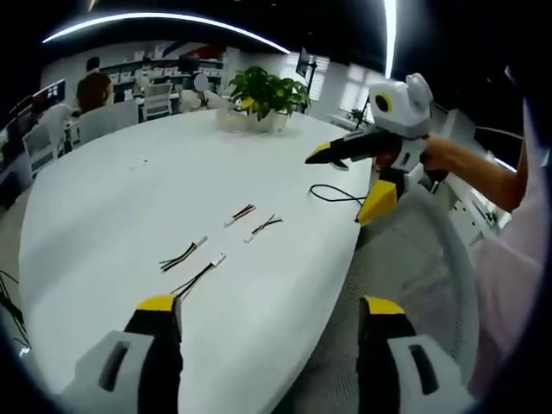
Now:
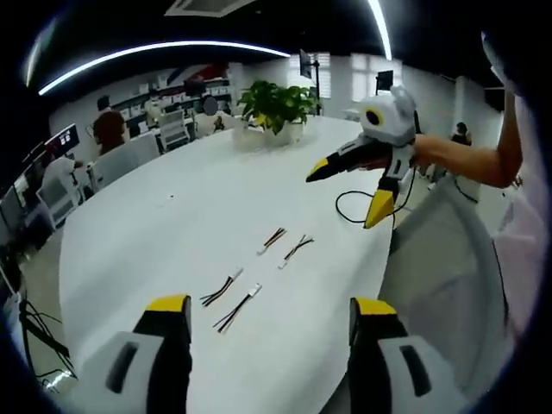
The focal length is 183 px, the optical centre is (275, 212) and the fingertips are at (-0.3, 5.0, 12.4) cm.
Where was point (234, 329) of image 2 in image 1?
[193, 297]
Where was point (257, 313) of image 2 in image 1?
[219, 283]
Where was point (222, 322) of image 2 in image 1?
[181, 288]
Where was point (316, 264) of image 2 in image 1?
[283, 243]
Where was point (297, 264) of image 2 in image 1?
[264, 240]
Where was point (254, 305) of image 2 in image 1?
[217, 275]
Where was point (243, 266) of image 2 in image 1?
[207, 234]
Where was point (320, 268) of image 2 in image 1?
[287, 248]
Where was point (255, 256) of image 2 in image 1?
[222, 227]
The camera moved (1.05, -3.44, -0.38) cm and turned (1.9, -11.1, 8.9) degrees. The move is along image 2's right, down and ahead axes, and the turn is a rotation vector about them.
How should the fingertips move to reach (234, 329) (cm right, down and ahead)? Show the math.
In image 1: (193, 297)
Lens distortion: too large to triangulate
Depth by eye ≈ 21.4 cm
Right of the camera ≈ -5.7 cm
Down from the camera ≈ 16.4 cm
Offset = (right, down, depth) − fingertips = (-5.7, 16.4, 21.4) − (-0.3, 5.0, 12.4) = (-5.4, 11.4, 9.0) cm
Between the fingers? no
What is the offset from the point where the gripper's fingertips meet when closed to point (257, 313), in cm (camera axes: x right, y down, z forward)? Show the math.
In image 1: (219, 283)
Lens distortion: too large to triangulate
Depth by eye ≈ 23.6 cm
Right of the camera ≈ -2.6 cm
Down from the camera ≈ 14.7 cm
Offset = (right, down, depth) − fingertips = (-2.6, 14.7, 23.6) − (-0.3, 5.0, 12.4) = (-2.3, 9.7, 11.2) cm
Between the fingers? no
